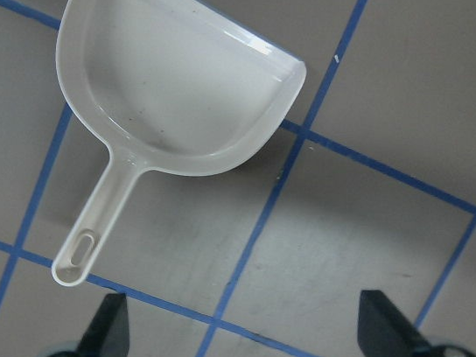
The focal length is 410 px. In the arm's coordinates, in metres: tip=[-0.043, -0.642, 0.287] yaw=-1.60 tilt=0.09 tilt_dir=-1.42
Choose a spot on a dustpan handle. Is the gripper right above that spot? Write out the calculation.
Dustpan handle: at (77, 255)
Going straight down, the gripper lands at: (207, 184)
Offset right in the image: about -0.126 m
Offset up in the image: about -0.053 m
Image right, in the arm's axes = (cos(yaw), sin(yaw)) = (cos(-1.60), sin(-1.60)) = (-0.029, -1.000)
Image up, in the arm's axes = (-sin(yaw), cos(yaw)) = (1.000, -0.029)
Move = offset right * image right + offset up * image up = -0.126 * (-0.029, -1.000) + (-0.053) * (1.000, -0.029) = (-0.049, 0.128) m
Target = tip + move = (-0.043, -0.642) + (-0.049, 0.128) = (-0.092, -0.514) m
Distance to move = sqrt((-0.049)^2 + 0.128^2) = 0.137 m
Lined up (within 0.02 m)? 0.137 >= 0.02, so no
